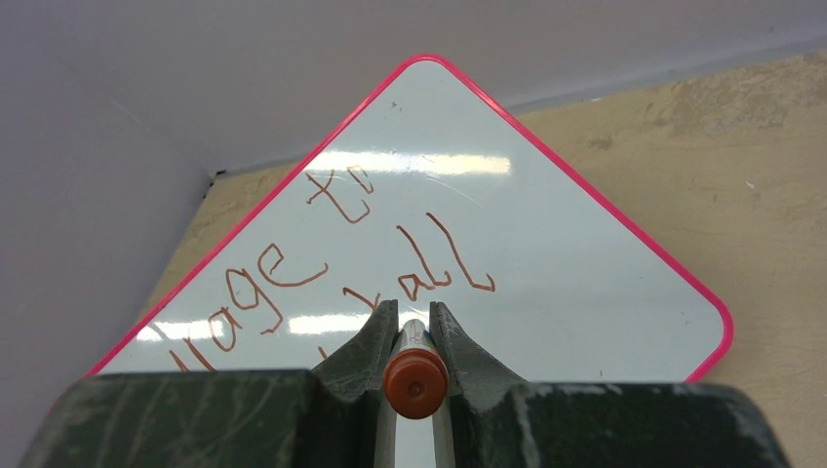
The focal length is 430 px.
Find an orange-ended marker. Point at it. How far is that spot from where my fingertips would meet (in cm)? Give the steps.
Where the fingertips would meet: pixel (415, 315), depth ≈ 14.8 cm
Orange-ended marker: pixel (414, 382), depth ≈ 8.4 cm
Ahead = object depth − fingertip depth = 8.4 − 14.8 = -6.4 cm
Right of the fingertips ≈ 0.1 cm
Down from the fingertips ≈ 0.2 cm
Straight-line distance = √(ahead² + right² + down²) = √((-6.4)² + 0.1² + 0.2²) = 6.4 cm
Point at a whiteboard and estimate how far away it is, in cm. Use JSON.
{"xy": [432, 209], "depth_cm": 30.3}
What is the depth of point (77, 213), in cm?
67.8
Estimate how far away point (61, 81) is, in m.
0.668
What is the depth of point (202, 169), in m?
0.866
